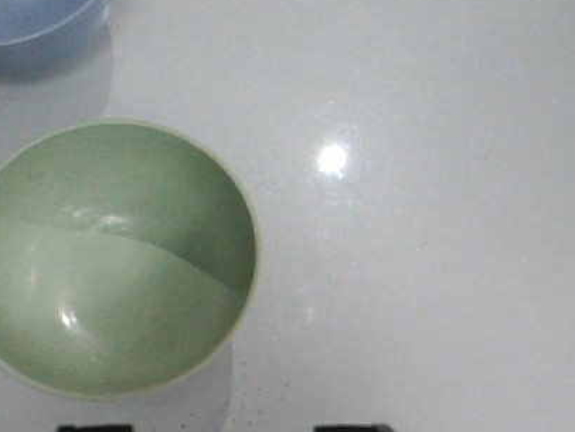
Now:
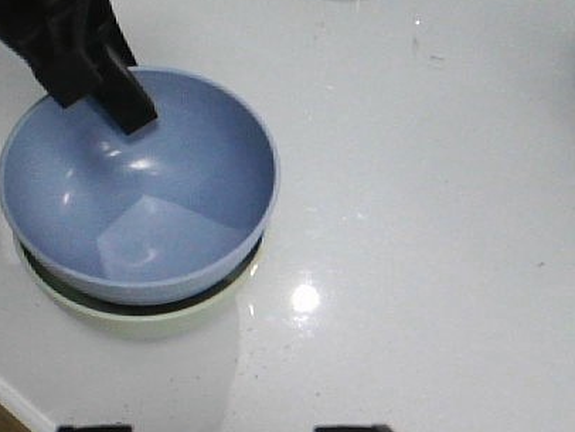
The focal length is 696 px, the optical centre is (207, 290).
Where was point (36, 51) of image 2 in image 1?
moved
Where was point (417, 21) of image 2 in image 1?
out of view
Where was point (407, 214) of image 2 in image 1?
[440, 199]
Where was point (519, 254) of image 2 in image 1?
[570, 248]
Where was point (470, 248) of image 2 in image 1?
[513, 242]
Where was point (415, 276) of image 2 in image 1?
[447, 281]
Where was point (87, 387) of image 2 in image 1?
out of view
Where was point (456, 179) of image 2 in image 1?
[501, 149]
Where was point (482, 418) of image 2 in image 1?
out of view
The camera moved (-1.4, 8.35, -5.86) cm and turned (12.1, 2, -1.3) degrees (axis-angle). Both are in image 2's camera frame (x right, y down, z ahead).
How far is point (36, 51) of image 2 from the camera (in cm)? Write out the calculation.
In image 1: it moved, so can't triangulate
Estimated depth: about 29.9 cm
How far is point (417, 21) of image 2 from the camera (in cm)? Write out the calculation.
In image 1: out of view, so can't triangulate
Estimated depth: about 55.7 cm
